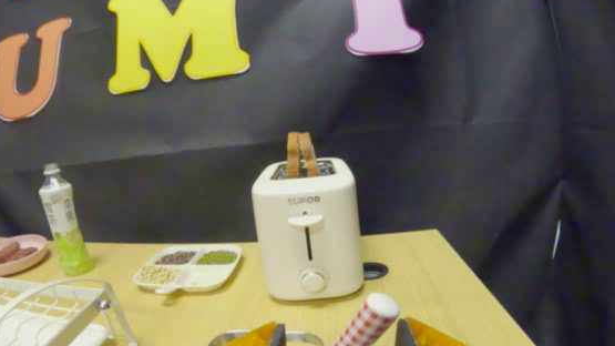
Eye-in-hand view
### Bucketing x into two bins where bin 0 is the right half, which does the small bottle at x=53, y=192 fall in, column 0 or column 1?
Column 1.

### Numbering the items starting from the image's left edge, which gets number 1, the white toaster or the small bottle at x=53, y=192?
The small bottle.

